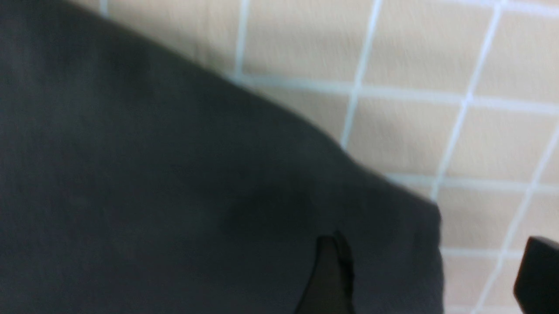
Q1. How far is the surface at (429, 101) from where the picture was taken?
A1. ~0.147 m

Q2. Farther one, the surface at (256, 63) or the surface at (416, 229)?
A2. the surface at (416, 229)

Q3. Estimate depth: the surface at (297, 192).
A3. ~0.151 m

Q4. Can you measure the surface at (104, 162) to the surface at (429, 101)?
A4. ~0.118 m

